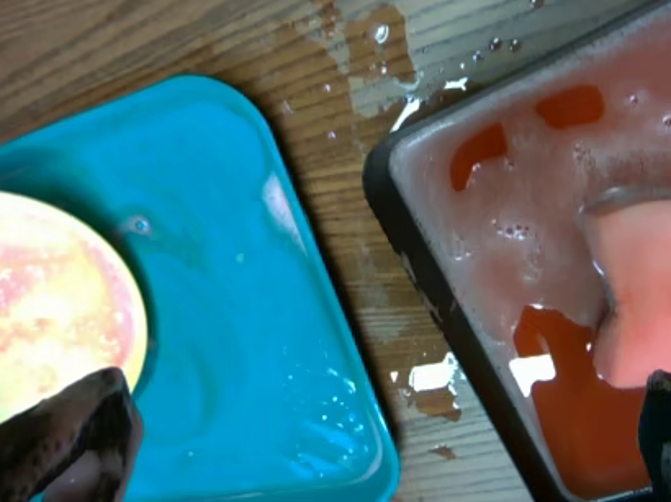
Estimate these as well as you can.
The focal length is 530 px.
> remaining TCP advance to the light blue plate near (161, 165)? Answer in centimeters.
~22.9 centimeters
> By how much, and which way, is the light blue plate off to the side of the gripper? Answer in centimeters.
left: 13.6 centimeters
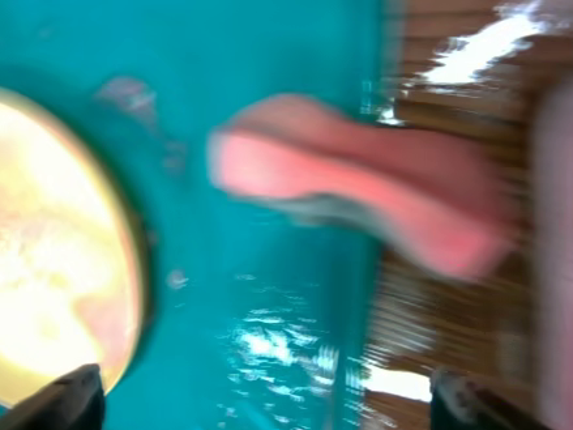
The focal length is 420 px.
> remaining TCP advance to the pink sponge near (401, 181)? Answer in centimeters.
~7.0 centimeters
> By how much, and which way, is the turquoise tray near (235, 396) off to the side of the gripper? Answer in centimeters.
left: 1.7 centimeters
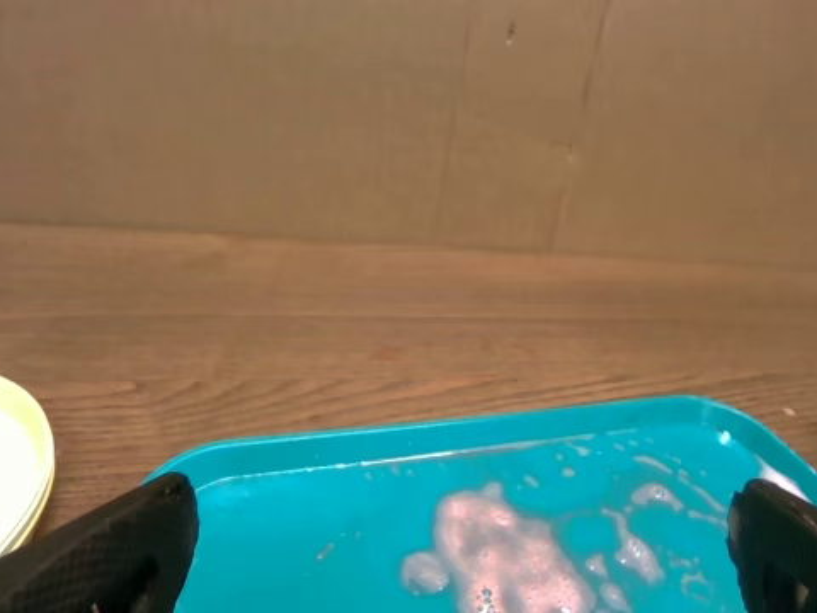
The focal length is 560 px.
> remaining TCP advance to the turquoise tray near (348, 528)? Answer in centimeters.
~13.7 centimeters
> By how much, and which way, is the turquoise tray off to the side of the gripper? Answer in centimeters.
left: 6.1 centimeters
